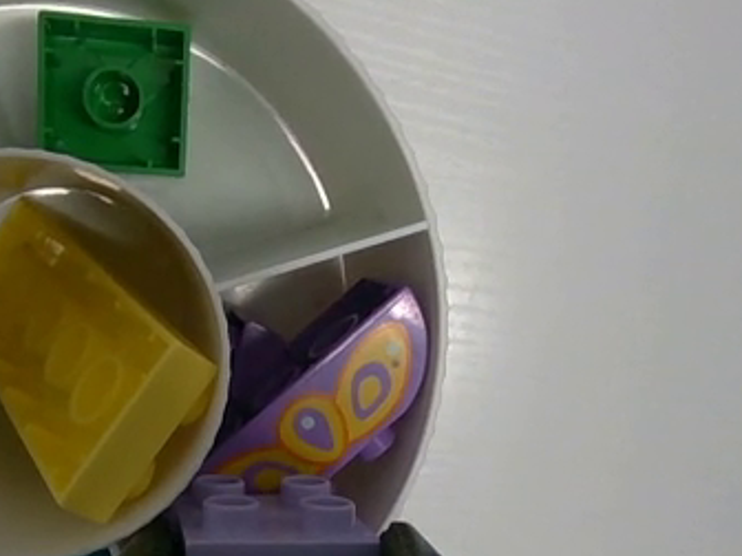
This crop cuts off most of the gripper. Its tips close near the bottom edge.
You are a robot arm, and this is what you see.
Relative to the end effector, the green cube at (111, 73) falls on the left.
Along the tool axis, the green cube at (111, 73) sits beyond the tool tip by 0.09 m.
